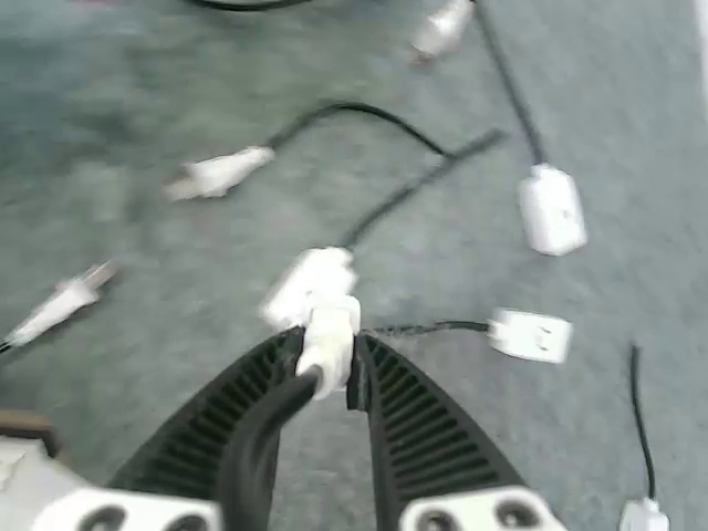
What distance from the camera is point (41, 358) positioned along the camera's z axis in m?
0.25

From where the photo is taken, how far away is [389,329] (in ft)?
1.04

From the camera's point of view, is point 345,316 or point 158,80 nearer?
point 345,316

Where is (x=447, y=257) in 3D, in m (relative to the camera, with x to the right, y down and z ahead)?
(0.055, -0.006, 0.330)

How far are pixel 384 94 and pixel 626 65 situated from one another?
204 mm

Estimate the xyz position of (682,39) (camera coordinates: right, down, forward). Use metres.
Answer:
(0.253, -0.181, 0.397)

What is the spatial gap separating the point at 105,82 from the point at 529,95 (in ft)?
0.86

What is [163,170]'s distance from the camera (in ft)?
0.86

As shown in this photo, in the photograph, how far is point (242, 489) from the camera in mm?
78

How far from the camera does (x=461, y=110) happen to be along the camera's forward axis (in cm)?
32.6

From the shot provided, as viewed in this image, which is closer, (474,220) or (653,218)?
(474,220)

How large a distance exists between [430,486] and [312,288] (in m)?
0.21

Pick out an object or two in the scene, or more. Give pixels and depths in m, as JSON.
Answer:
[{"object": "white plug", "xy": [330, 321], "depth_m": 0.134}]

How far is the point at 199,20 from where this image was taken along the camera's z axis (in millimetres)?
264

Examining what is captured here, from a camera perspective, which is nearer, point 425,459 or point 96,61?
point 425,459

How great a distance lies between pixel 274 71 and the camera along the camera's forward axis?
28.0 cm

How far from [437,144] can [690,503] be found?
1.292ft

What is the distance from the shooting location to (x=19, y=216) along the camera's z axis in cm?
23.9
